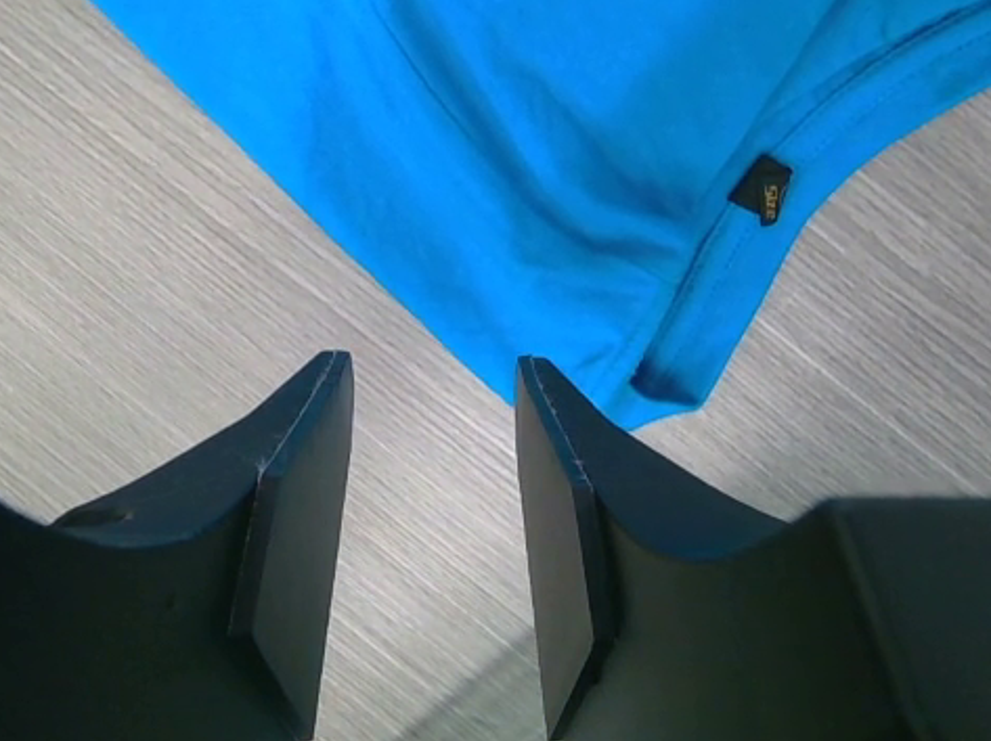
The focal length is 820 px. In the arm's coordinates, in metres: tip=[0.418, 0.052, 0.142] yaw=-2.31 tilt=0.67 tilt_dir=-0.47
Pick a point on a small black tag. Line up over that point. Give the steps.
Small black tag: pixel (761, 191)
Going straight down, the gripper lands at: (510, 249)
Error right in the image ≈ 0.074 m
Error up in the image ≈ 0.021 m
Image right, in the arm's axes = (cos(yaw), sin(yaw)) = (cos(-2.31), sin(-2.31)) = (-0.674, -0.739)
Image up, in the arm's axes = (-sin(yaw), cos(yaw)) = (0.739, -0.674)
Move = error right × image right + error up × image up = 0.074 × (-0.674, -0.739) + 0.021 × (0.739, -0.674) = (-0.034, -0.069) m
Target = tip + move = (0.418, 0.052) + (-0.034, -0.069) = (0.384, -0.017) m
Length of the move = √((-0.034)² + (-0.069)²) = 0.077 m
Lined up to begin with (within 0.02 m)? 0.077 ≥ 0.02, so no
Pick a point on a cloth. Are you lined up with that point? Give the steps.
Cloth: pixel (510, 15)
Going straight down, the gripper lands at: (510, 249)
Error right in the image ≈ -0.002 m
Error up in the image ≈ 0.072 m
Image right, in the arm's axes = (cos(yaw), sin(yaw)) = (cos(-2.31), sin(-2.31)) = (-0.674, -0.739)
Image up, in the arm's axes = (-sin(yaw), cos(yaw)) = (0.739, -0.674)
Move = error right × image right + error up × image up = -0.002 × (-0.674, -0.739) + 0.072 × (0.739, -0.674) = (0.055, -0.047) m
Target = tip + move = (0.418, 0.052) + (0.055, -0.047) = (0.473, 0.005) m
Length of the move = √(0.055² + (-0.047)²) = 0.072 m
Lined up (within 0.02 m)? 0.072 ≥ 0.02, so no
